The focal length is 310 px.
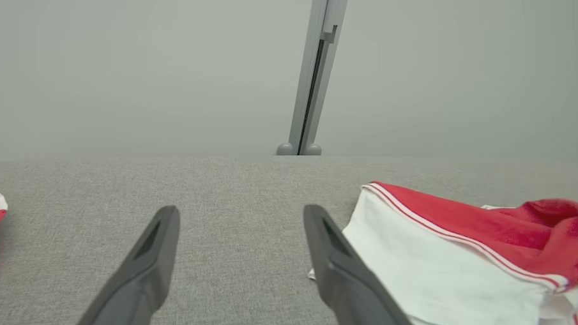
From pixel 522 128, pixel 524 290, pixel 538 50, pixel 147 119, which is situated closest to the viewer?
pixel 524 290

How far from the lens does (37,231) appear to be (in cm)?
23.2

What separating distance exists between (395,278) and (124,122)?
0.630 m

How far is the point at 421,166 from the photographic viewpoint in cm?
46.6

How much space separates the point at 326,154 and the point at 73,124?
59.4 centimetres

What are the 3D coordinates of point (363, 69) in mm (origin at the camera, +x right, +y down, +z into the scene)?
(162, -205, 740)

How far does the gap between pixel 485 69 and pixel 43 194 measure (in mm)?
922

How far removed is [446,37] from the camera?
750 millimetres

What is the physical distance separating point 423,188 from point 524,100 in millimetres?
696

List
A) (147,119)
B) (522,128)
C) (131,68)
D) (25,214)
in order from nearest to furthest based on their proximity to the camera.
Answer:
(25,214) → (131,68) → (147,119) → (522,128)

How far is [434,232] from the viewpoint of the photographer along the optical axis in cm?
27.1

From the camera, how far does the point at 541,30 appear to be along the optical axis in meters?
0.801

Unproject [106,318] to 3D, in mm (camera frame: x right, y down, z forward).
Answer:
(-39, 33, 59)

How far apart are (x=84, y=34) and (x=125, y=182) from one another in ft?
1.352

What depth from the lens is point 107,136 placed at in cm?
65.8

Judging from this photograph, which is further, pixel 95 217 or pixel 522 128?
pixel 522 128

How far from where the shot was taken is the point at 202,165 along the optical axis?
38.1 centimetres

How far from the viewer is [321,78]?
0.732 meters

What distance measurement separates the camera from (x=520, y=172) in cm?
51.4

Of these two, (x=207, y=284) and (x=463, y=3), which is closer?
(x=207, y=284)

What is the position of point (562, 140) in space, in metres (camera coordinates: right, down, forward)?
(0.798, -0.063, 0.995)

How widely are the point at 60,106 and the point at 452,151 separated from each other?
97.3cm

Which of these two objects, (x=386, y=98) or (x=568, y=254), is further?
(x=386, y=98)
